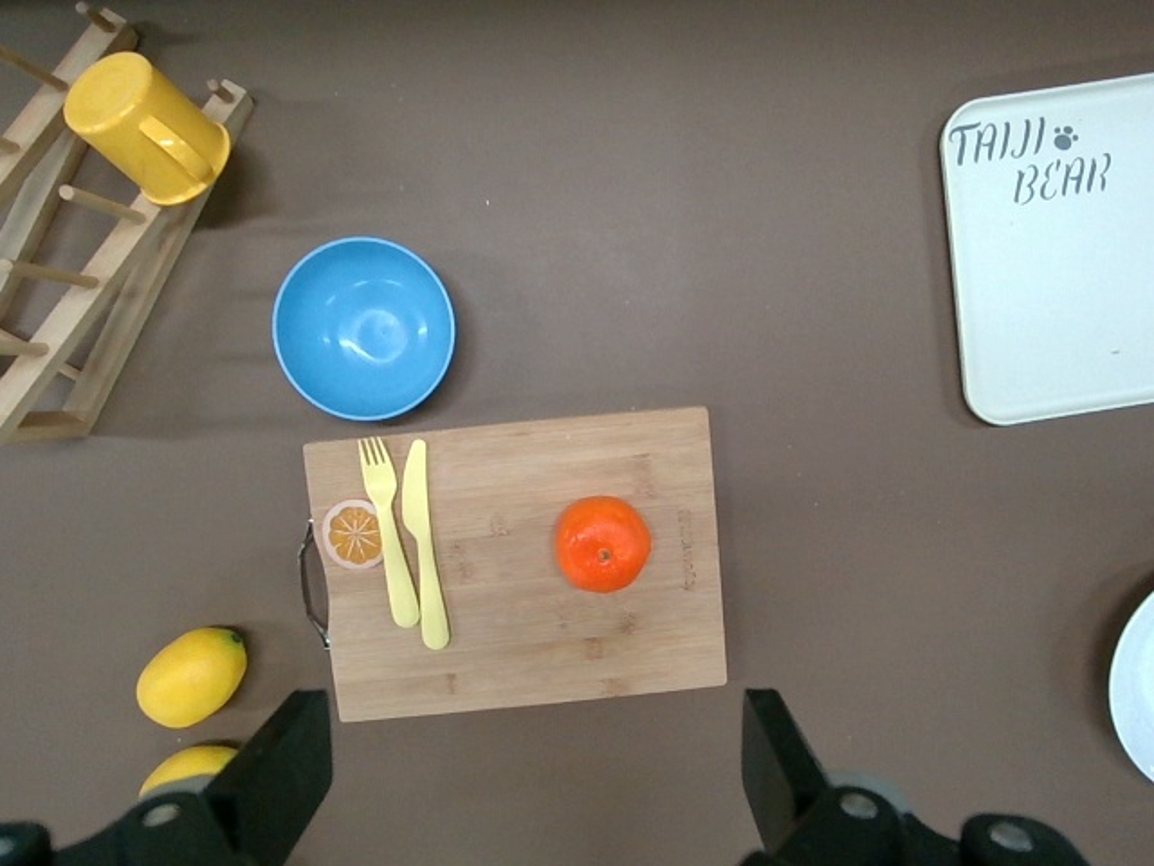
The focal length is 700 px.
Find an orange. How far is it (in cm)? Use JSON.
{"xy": [603, 542], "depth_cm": 51.7}
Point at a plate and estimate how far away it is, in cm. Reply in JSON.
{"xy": [363, 314], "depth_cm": 55.1}
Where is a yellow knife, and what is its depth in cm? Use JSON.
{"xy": [415, 488], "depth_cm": 56.4}
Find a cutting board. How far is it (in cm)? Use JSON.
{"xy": [534, 639], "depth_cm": 58.2}
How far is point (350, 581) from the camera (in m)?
0.573
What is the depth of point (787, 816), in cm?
11.5
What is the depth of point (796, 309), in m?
0.576
